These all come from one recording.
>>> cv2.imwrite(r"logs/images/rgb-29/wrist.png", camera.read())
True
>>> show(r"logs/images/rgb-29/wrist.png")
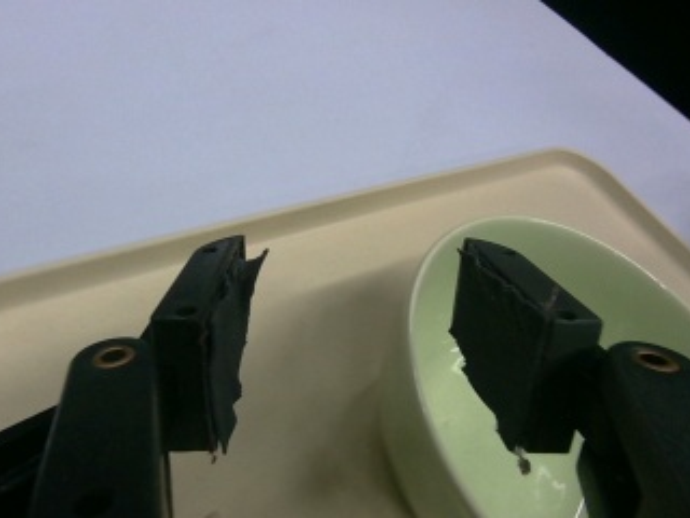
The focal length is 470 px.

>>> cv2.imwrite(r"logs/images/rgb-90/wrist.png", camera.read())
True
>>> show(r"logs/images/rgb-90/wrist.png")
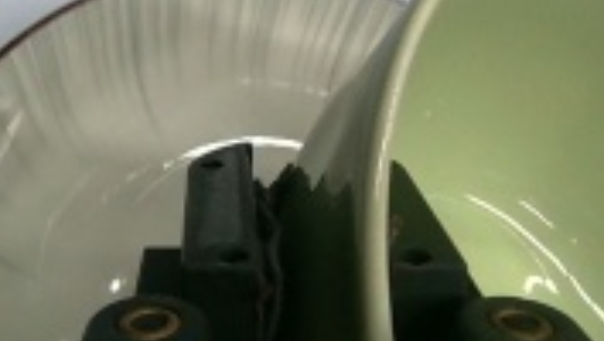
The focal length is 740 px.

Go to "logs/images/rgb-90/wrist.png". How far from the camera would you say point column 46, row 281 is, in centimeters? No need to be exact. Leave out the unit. 13
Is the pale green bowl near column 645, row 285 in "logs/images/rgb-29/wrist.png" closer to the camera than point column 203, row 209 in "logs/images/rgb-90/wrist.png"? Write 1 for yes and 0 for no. 0
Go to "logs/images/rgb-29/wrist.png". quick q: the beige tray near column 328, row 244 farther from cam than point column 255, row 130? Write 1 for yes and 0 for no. 0
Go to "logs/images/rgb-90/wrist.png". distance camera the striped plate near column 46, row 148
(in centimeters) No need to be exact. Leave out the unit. 14
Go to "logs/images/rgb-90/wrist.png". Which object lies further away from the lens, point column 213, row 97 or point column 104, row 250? point column 213, row 97
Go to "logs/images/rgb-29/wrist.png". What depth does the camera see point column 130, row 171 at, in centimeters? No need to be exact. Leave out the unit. 21
